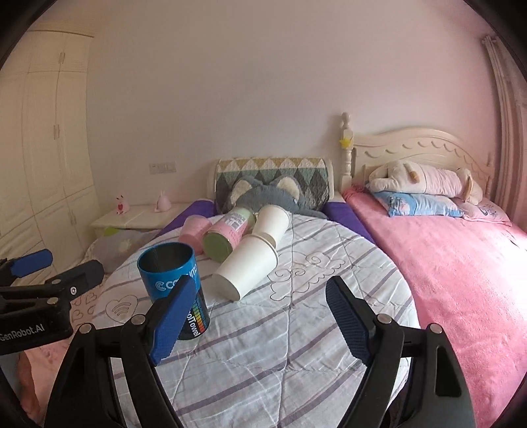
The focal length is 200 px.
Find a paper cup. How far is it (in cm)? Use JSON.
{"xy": [255, 257], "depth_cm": 29.0}
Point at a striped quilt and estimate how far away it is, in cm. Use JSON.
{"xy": [273, 361], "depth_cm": 18.5}
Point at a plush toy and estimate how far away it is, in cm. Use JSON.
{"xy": [398, 175], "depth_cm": 95.3}
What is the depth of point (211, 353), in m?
0.197
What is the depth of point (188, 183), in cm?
141.5
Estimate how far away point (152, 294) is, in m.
0.182
